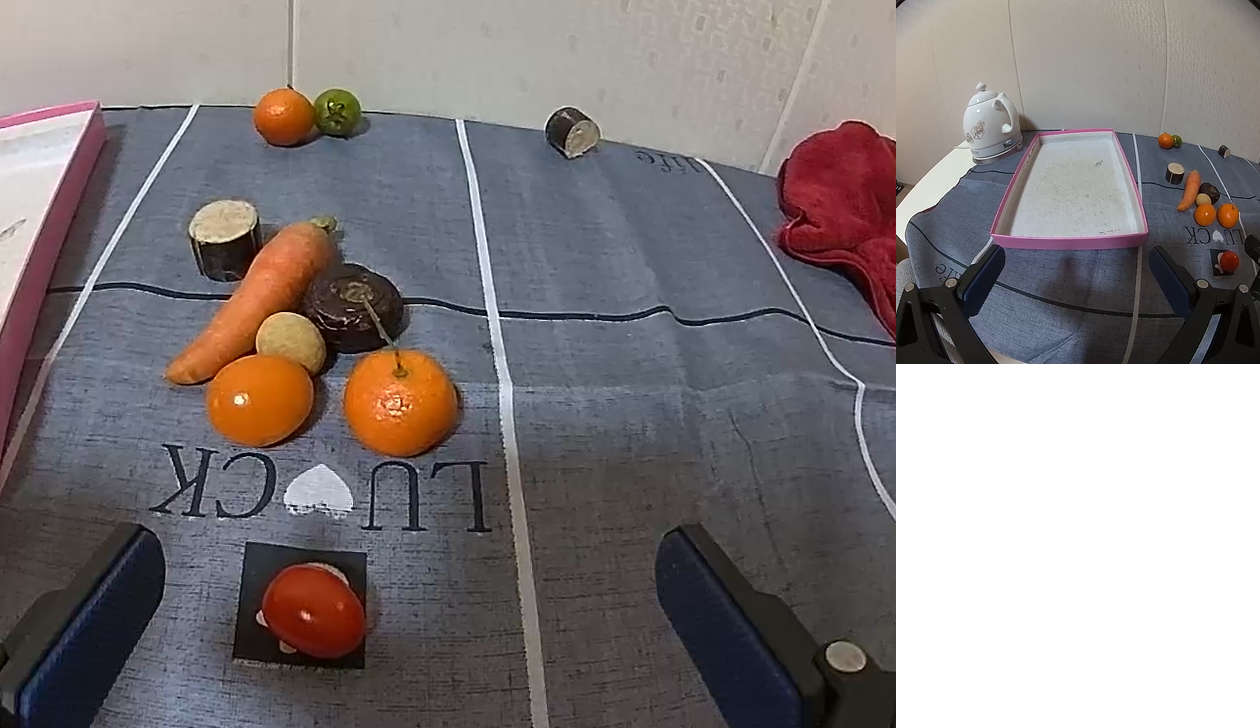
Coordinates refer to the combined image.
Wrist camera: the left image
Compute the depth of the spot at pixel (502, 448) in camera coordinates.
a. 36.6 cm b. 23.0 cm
b
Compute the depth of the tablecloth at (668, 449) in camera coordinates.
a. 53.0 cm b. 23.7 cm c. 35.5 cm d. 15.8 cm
b
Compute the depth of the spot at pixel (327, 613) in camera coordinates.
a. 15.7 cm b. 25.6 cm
a
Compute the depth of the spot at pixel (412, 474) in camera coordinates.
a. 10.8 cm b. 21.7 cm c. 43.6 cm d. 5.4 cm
b
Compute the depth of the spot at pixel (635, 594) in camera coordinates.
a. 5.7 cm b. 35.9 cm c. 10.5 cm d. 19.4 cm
d
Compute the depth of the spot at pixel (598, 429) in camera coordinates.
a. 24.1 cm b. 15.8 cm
a
